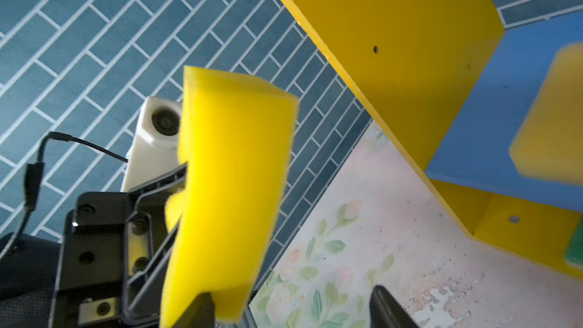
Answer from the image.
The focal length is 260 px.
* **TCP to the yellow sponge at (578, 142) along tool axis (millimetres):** 91
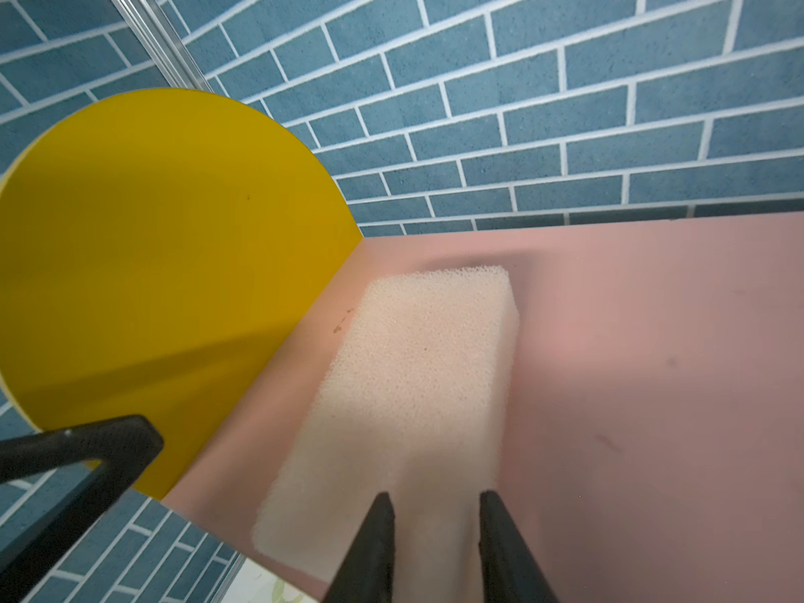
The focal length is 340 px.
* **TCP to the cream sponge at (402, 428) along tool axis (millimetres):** 27
